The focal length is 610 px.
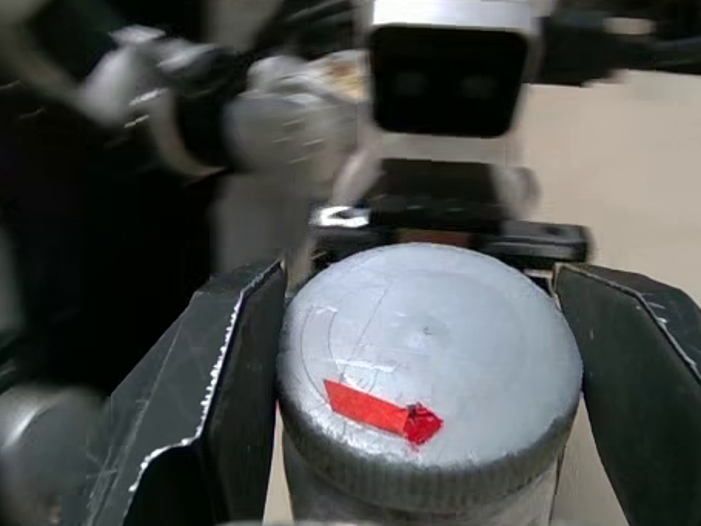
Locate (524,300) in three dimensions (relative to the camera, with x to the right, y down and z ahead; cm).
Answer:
(2.7, 0.6, 9.4)

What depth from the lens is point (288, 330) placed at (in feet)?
0.30

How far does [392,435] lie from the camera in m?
0.08

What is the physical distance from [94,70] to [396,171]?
0.21 metres

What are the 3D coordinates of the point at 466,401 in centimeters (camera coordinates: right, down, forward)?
(1.5, 1.8, 8.0)

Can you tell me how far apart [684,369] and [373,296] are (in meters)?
0.04

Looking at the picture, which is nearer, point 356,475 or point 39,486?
point 356,475

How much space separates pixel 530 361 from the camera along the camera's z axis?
0.09 metres

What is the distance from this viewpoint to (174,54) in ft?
1.04

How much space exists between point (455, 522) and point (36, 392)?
336 millimetres

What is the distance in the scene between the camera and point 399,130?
0.16m

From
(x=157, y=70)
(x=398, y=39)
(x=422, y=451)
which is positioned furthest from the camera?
(x=157, y=70)

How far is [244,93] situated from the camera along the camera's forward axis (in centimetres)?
29.9

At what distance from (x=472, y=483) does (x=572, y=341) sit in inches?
1.09

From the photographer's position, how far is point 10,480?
0.33 metres

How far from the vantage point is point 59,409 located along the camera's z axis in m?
0.36

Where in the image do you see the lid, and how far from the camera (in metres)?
(429,370), 0.085 metres

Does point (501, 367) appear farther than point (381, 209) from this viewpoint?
No
